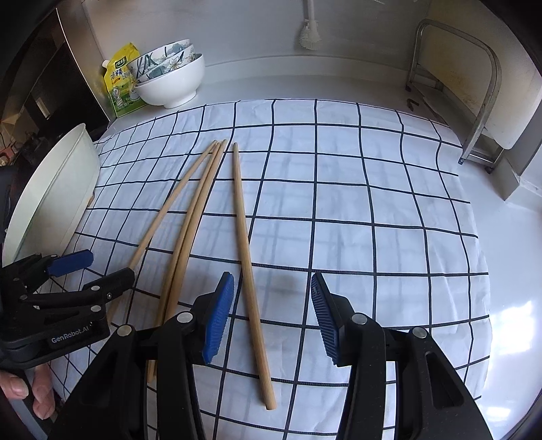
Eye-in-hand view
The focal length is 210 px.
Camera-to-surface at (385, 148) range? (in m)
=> 0.184m
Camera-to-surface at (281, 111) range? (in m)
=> 0.203m
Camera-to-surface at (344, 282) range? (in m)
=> 0.134m
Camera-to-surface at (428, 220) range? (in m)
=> 0.143m
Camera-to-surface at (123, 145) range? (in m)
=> 0.256m
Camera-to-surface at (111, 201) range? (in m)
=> 0.203m
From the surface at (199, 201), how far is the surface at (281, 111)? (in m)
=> 0.133m
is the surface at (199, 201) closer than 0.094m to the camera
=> nope
